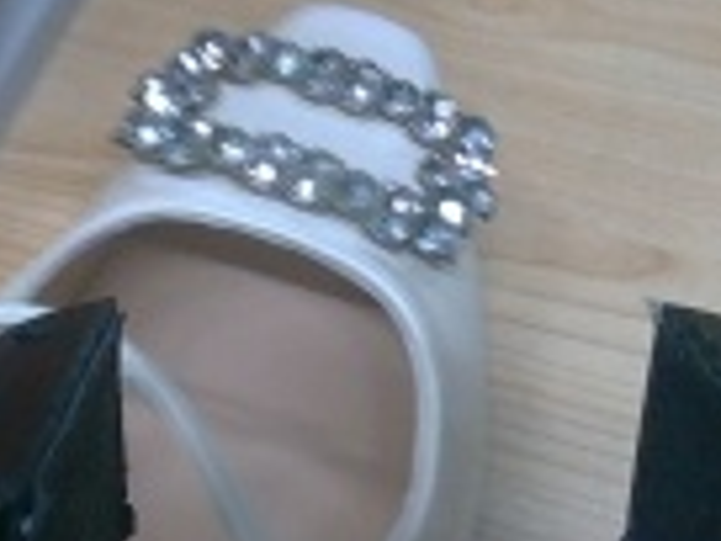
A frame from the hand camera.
* **the point at 241,310 distance to camera (cm):** 18.2
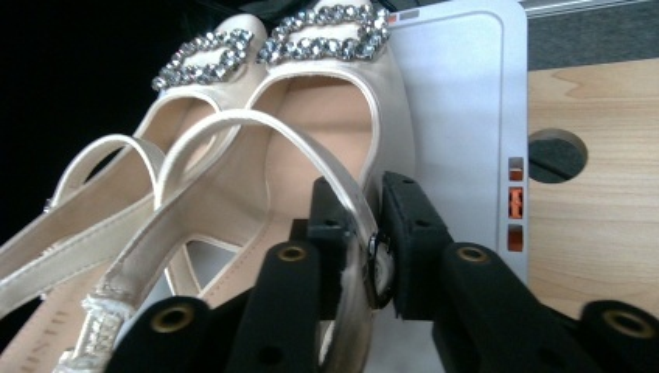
* **the point at 613,97 distance to camera (cm):** 27.4
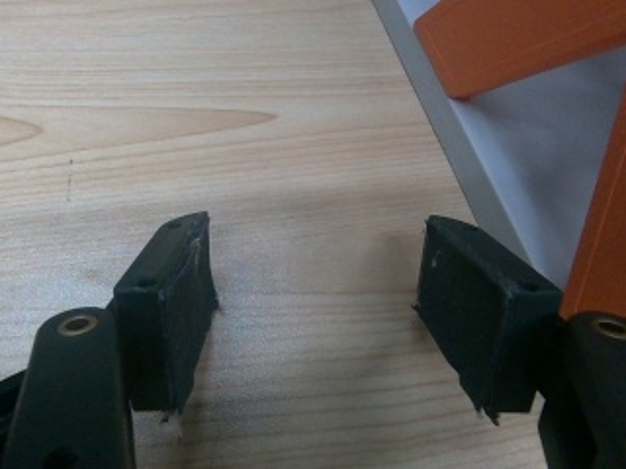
* **the point at 38,169 distance to camera (cm):** 11.6
